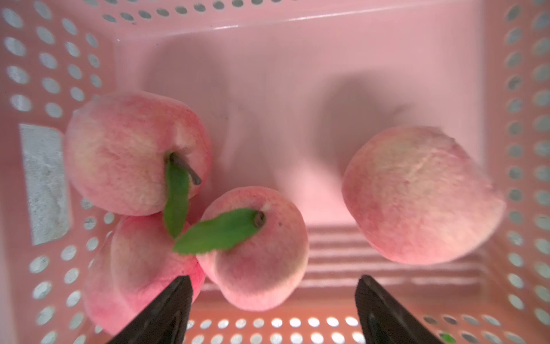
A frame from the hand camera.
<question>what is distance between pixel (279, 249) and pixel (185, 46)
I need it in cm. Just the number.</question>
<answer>17.8</answer>
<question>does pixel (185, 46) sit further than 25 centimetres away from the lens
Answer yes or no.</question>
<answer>No</answer>
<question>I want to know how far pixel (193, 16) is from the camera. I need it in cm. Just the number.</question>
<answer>15.6</answer>
